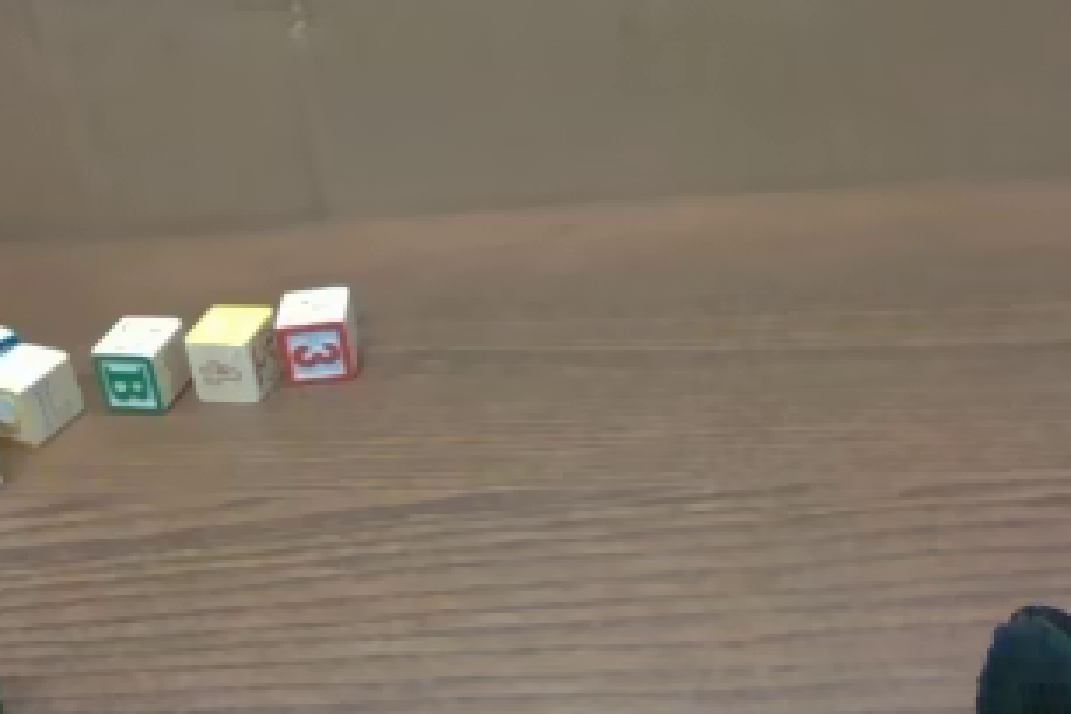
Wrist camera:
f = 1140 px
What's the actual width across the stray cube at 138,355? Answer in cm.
~3.8 cm
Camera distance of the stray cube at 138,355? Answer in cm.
~47.7 cm
